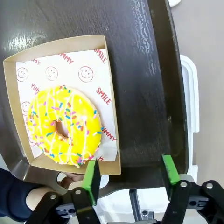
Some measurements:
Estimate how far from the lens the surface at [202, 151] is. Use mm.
Looks like 396 millimetres.
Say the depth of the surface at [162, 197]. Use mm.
Somewhere near 464 millimetres.
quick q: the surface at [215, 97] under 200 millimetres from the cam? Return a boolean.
false
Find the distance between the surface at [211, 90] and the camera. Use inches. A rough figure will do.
The depth is 14 inches.
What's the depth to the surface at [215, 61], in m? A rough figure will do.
Its depth is about 0.32 metres.
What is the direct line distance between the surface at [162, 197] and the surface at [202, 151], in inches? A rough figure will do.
That's roughly 8 inches.
